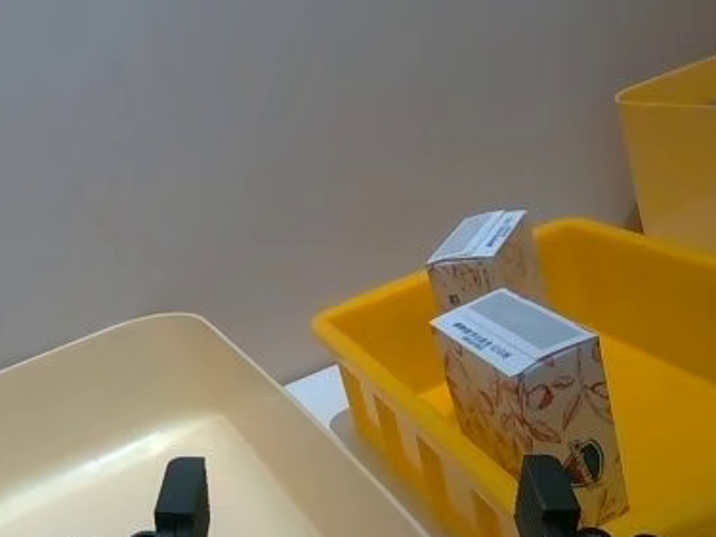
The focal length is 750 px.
If you measured from the camera, would the spot at (606, 398) or the spot at (669, 123) be closer? The spot at (606, 398).
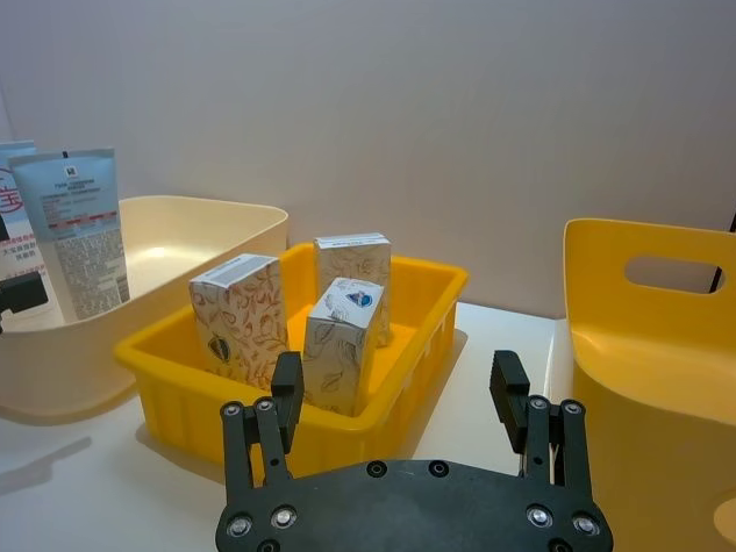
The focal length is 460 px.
If you measured from the camera, would the spot at (222, 215) or the spot at (472, 58) be closer? The spot at (472, 58).
